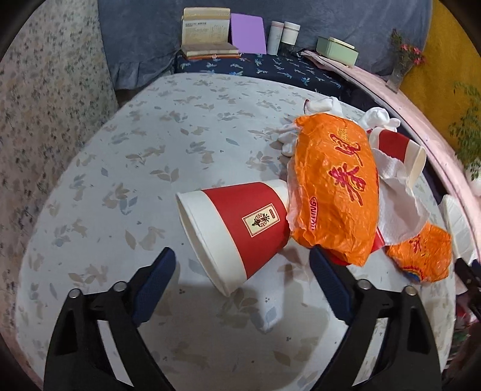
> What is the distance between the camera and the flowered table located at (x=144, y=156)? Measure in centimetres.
Roughly 19.8 cm.
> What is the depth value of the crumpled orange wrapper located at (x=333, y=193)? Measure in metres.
Roughly 0.121 m from the viewpoint.
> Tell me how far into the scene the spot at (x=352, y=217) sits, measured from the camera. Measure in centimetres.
About 11.3 cm from the camera.
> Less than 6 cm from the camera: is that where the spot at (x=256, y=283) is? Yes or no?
No.
